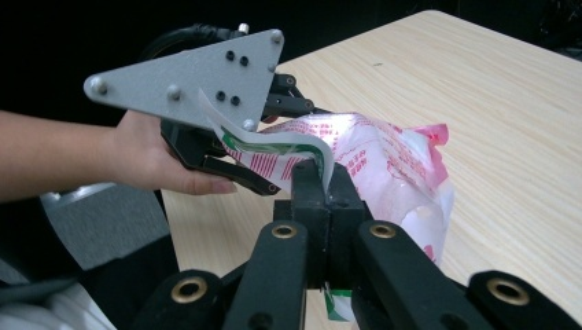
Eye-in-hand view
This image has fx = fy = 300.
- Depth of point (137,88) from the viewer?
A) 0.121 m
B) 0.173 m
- A) 0.121 m
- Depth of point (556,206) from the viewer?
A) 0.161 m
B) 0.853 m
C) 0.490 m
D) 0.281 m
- D) 0.281 m
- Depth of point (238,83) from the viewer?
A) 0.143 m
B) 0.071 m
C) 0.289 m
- A) 0.143 m
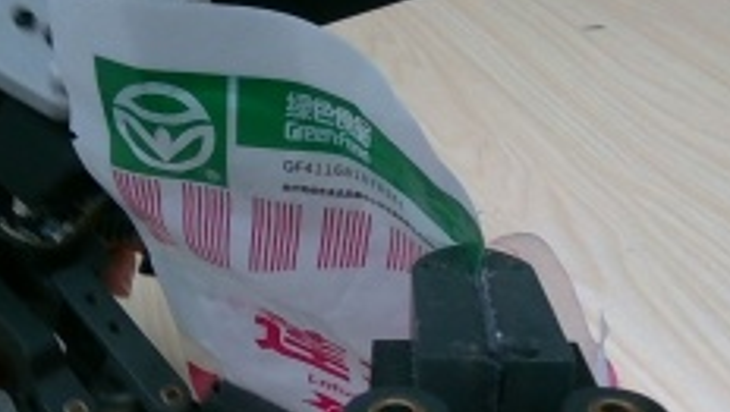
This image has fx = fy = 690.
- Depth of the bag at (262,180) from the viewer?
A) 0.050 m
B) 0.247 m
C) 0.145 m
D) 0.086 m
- C) 0.145 m
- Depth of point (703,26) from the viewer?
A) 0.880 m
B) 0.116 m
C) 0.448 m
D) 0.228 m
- C) 0.448 m
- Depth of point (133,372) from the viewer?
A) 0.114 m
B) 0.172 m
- B) 0.172 m
